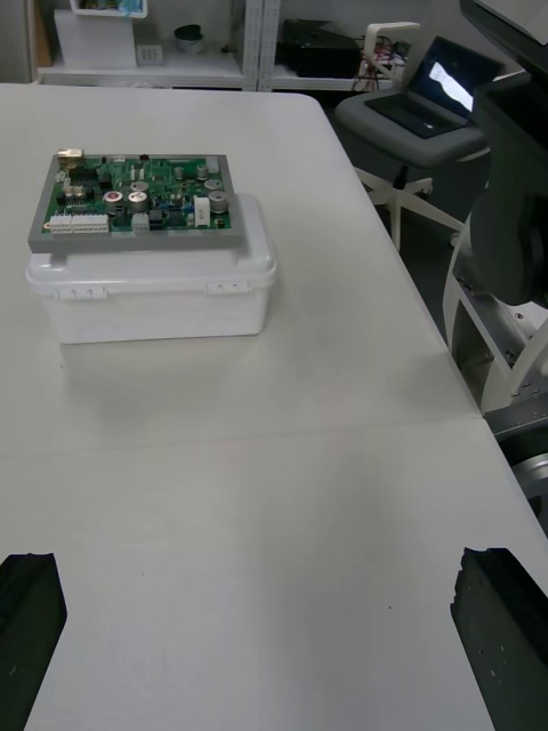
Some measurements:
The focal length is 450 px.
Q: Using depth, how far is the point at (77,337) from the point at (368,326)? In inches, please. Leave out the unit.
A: 13.9
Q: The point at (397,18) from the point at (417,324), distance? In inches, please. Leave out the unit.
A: 126.6
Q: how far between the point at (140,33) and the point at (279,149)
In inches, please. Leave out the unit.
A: 102.0
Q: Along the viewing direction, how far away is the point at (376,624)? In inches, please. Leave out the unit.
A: 14.1
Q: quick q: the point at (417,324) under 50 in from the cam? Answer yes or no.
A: Yes.
